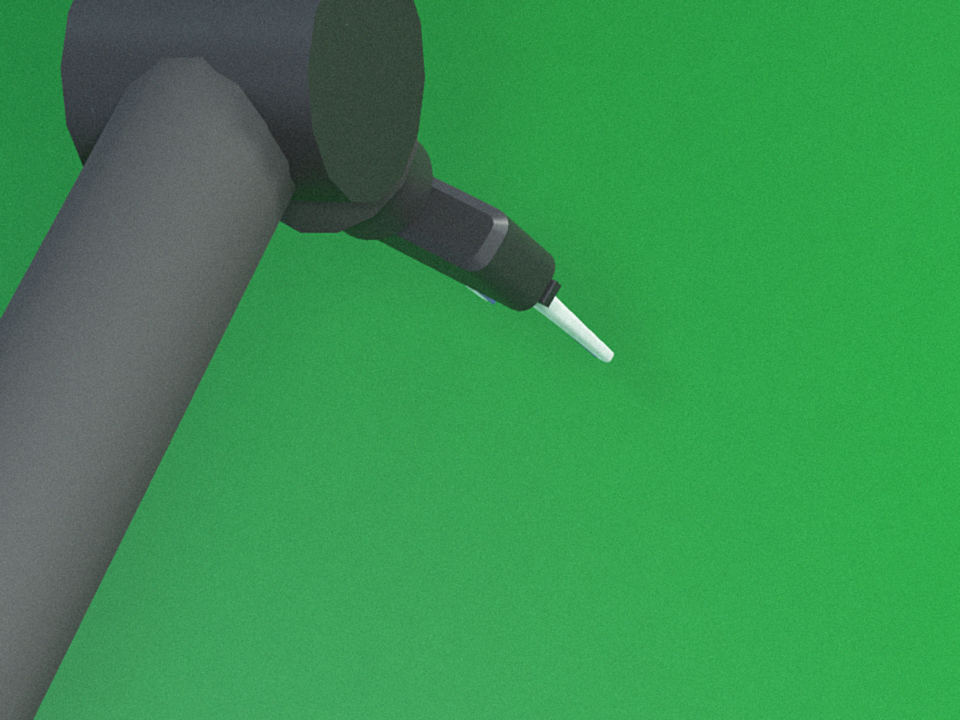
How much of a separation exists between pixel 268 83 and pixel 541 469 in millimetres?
597

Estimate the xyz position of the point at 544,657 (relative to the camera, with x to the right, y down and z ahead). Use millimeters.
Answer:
(30, 138, 1745)

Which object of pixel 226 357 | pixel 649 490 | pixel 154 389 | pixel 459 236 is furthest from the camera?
pixel 226 357

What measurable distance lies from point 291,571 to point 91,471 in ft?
2.22

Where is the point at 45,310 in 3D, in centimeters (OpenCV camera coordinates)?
(-13.7, -1.6, 118.5)

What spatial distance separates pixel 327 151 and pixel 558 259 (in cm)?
64.8

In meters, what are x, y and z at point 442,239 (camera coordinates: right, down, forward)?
(-0.014, -0.044, 1.373)

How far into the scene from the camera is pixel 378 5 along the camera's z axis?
1.28 metres

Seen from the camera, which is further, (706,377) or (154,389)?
(706,377)

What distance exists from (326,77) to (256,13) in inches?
1.24

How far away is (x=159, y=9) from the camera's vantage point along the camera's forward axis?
49.76 inches

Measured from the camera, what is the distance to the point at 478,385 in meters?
1.86

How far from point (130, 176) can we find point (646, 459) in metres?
0.62

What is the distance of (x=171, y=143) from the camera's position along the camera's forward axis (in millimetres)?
1228

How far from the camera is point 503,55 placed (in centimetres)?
199.2

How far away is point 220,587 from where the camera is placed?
183.3 centimetres

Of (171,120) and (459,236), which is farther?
(459,236)

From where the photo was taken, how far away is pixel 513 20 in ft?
6.58

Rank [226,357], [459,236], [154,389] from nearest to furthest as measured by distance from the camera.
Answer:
[154,389] → [459,236] → [226,357]

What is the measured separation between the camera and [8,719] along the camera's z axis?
1109 millimetres

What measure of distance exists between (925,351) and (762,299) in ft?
0.31

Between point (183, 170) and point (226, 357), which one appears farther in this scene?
point (226, 357)

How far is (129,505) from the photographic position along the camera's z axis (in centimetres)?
117.2
